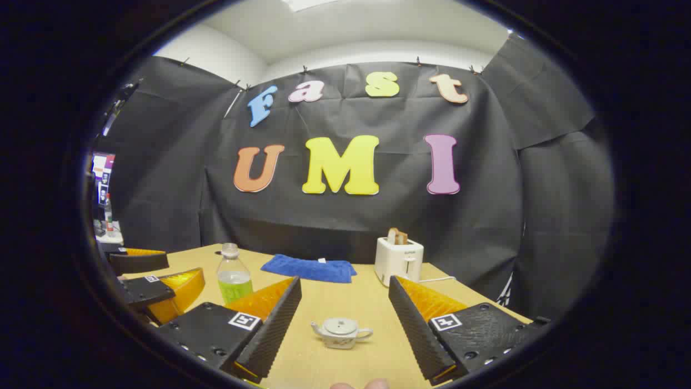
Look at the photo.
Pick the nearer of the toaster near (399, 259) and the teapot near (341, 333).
teapot

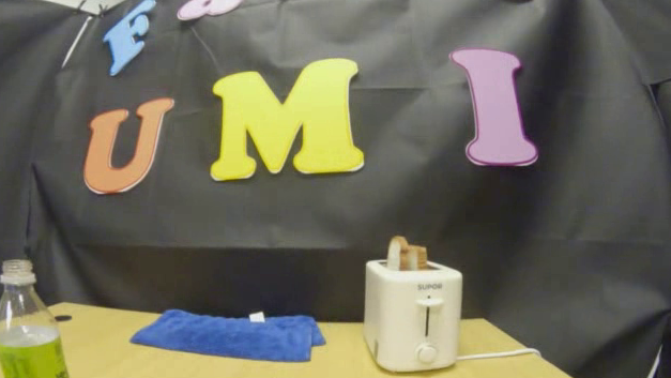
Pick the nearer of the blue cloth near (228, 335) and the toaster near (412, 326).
toaster

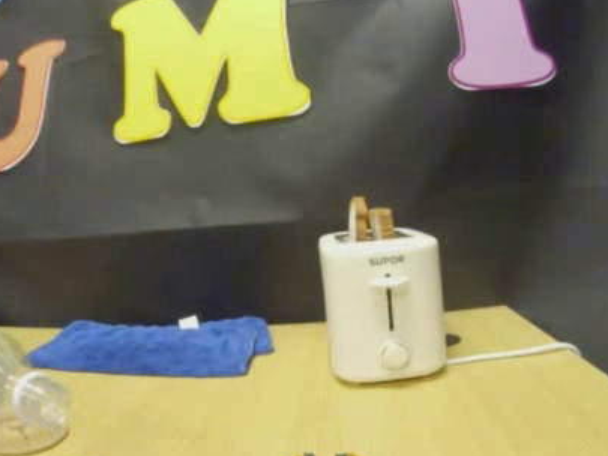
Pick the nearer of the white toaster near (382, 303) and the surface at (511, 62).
white toaster near (382, 303)

